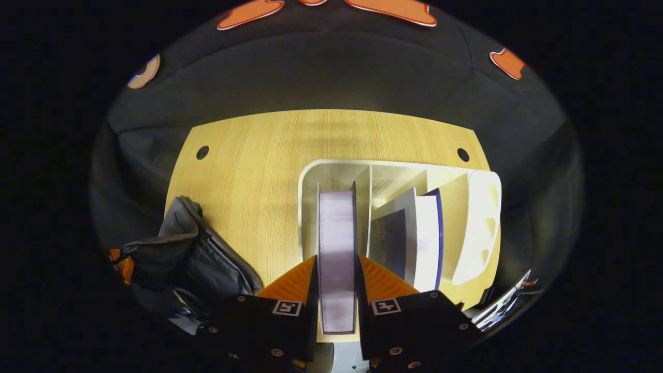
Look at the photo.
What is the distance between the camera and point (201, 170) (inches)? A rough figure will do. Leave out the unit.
16
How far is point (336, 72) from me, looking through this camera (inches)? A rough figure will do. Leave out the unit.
12
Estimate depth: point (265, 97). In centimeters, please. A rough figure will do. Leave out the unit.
38
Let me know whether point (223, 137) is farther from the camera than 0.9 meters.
nope
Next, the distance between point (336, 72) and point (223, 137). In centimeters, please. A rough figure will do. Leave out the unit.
43
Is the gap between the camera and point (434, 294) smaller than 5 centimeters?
nope
